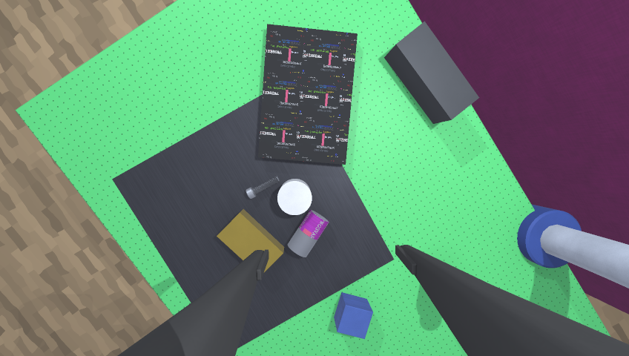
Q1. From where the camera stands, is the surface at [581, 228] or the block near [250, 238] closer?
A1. The block near [250, 238]

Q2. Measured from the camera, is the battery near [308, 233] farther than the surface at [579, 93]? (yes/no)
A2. No

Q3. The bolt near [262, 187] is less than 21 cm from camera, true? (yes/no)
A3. No

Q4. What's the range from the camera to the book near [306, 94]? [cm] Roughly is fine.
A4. Roughly 43 cm

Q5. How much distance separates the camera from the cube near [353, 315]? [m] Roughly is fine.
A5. Roughly 0.43 m

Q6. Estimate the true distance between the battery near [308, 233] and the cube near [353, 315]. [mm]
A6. Roughly 133 mm

